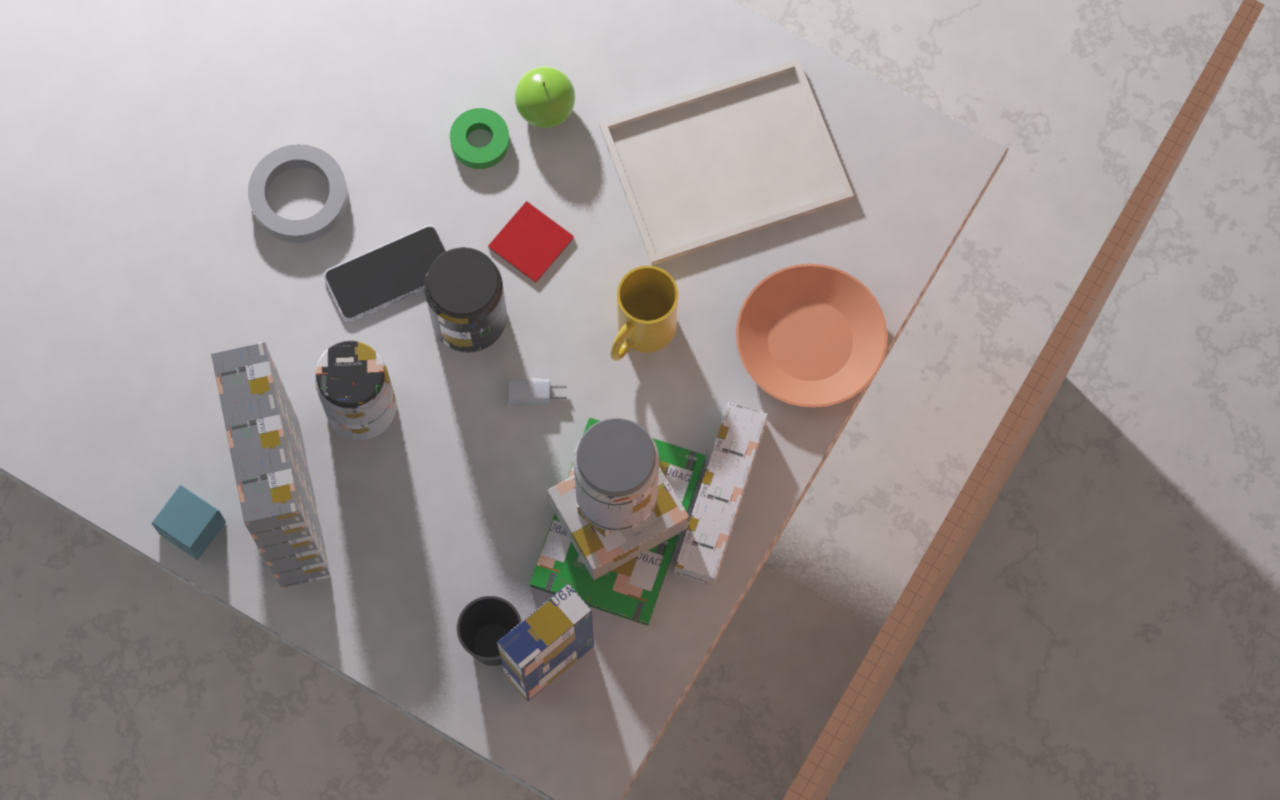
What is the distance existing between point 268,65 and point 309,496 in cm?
56.7

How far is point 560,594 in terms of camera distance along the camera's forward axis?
2.672 m

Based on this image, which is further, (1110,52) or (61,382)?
(1110,52)

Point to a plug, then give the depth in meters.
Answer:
[531,392], 2.911 meters

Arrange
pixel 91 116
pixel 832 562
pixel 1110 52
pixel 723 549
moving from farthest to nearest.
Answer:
pixel 1110 52 → pixel 832 562 → pixel 91 116 → pixel 723 549

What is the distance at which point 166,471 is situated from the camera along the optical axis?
9.517 ft

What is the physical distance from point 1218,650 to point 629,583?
40.21 inches

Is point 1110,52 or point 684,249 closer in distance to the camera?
point 684,249

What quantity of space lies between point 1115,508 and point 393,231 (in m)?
1.142

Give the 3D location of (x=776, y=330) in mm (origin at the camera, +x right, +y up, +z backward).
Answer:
(157, 80, -2949)

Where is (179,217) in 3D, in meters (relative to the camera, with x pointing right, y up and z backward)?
(-0.537, 0.213, -2.992)

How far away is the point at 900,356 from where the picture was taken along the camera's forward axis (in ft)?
11.800

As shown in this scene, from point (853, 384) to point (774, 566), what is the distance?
642mm

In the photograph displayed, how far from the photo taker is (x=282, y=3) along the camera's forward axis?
3.074 metres

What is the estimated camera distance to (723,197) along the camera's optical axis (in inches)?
118.06

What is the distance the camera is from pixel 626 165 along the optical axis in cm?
301.0

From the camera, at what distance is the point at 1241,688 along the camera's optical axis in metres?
3.459

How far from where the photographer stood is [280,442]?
2.609 m
